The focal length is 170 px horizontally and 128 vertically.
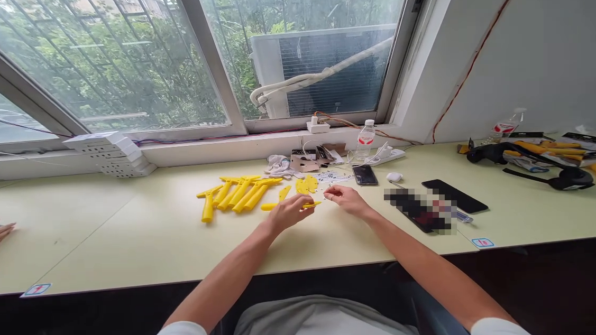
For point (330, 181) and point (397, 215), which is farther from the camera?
point (330, 181)

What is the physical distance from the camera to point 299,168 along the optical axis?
0.702 meters

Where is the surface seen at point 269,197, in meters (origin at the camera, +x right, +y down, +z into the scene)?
(-0.098, 0.136, 0.565)

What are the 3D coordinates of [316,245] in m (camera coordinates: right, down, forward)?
(0.043, 0.249, 0.406)

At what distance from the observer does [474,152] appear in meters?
0.662

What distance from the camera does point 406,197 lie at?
510 millimetres

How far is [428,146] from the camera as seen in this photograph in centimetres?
82.4

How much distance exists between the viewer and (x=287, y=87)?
0.782 m

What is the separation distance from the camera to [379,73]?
689mm

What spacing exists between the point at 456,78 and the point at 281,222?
90.4cm

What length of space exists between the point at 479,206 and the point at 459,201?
43 mm

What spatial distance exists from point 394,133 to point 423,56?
0.365 m

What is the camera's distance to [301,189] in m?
0.590

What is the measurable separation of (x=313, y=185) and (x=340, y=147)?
0.355 m

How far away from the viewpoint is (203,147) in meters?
0.781

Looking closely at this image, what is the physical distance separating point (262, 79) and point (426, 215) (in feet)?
3.126

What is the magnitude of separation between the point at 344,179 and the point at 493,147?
1.752 ft

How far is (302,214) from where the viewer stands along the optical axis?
0.414 m

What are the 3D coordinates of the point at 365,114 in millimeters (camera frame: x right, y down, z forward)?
(334, -347, 827)
